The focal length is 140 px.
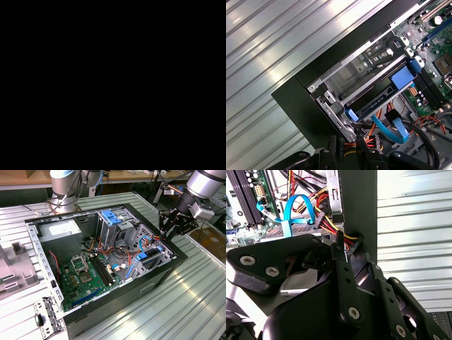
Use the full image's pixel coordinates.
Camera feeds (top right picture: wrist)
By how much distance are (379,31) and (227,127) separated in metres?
0.390

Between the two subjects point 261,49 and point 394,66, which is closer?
point 394,66

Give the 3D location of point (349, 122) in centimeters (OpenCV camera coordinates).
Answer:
(1.4, 4.5, 18.1)

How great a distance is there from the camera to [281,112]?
33.4 centimetres

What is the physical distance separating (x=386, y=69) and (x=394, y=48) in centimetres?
4.5

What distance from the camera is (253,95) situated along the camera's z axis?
0.331 metres

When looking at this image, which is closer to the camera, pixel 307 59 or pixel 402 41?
pixel 402 41

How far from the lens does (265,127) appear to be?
1.092ft

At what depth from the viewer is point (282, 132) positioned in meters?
0.335

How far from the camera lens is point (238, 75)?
0.328 m

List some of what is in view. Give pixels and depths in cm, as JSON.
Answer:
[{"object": "disk", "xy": [378, 103], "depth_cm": 19.3}]

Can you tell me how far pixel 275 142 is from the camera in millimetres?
335

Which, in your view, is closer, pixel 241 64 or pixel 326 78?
pixel 326 78

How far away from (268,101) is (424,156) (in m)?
0.386

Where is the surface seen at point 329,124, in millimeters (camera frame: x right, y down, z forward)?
(-11, 45, 164)

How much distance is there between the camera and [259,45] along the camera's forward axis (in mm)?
327

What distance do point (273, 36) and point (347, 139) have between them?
293mm

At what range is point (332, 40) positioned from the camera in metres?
0.335
